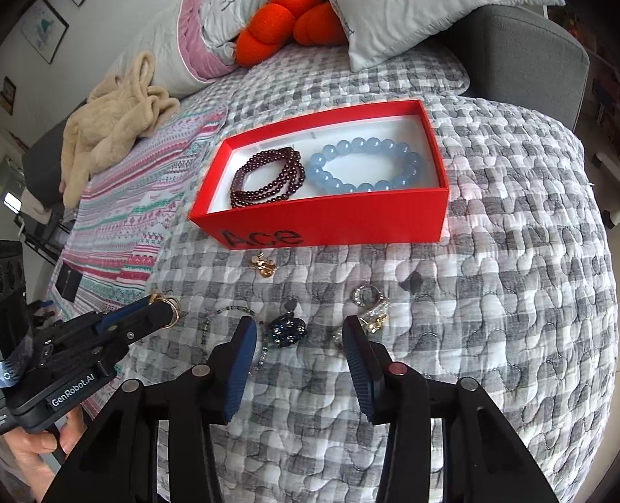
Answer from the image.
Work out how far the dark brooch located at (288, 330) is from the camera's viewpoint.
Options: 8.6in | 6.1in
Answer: 6.1in
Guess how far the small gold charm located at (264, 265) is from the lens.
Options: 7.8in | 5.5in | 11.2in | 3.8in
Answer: 7.8in
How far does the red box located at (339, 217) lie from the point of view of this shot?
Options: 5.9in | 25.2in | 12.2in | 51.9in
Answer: 5.9in
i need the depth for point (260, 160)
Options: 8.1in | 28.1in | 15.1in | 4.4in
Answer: 8.1in
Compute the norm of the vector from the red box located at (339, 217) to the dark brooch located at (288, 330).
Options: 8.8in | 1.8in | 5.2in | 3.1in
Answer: 3.1in
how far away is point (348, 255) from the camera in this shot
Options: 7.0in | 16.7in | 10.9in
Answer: 7.0in
